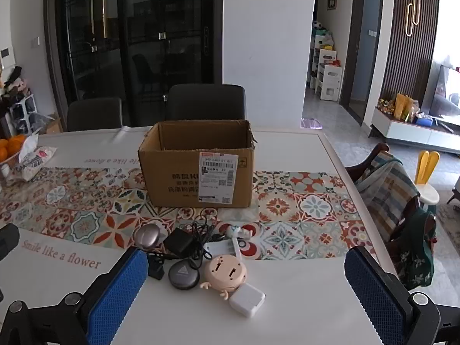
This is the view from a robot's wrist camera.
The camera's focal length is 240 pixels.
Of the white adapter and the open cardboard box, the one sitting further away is the open cardboard box.
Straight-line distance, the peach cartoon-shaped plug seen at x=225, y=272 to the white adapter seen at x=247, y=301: 60 mm.
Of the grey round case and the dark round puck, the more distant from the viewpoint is the grey round case.
